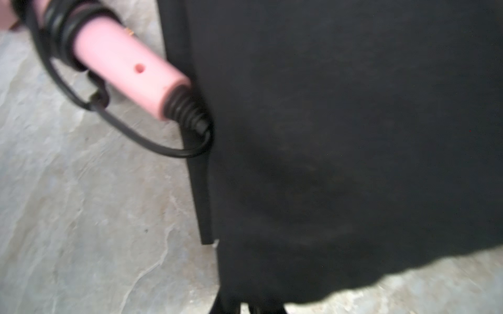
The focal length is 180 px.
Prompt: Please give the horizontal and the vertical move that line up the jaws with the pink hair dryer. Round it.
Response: 10 centimetres to the left and 10 centimetres up, roughly.

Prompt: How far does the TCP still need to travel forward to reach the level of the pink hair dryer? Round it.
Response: Close to 6 centimetres.

